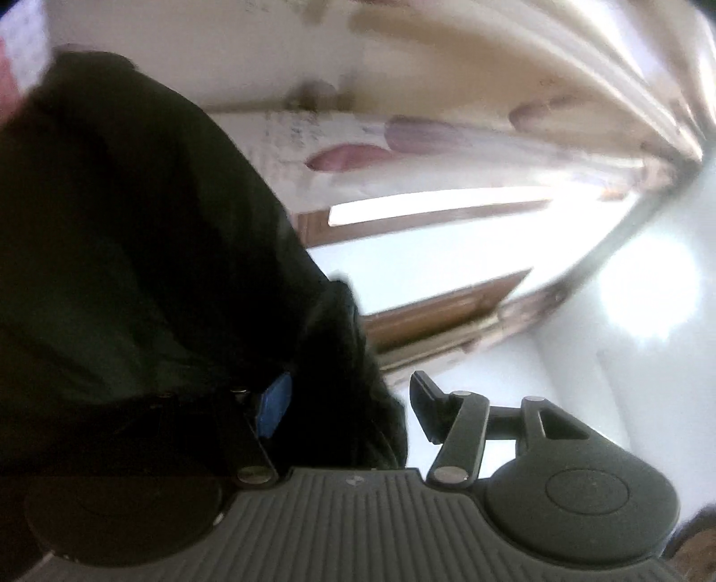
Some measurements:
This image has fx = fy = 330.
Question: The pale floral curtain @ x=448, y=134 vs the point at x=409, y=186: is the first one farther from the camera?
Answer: No

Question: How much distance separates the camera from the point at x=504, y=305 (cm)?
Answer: 187.0

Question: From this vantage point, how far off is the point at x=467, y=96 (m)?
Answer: 0.425

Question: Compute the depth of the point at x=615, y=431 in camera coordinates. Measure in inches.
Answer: 67.5

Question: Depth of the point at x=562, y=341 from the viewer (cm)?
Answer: 206.3

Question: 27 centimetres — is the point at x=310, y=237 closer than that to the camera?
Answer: No

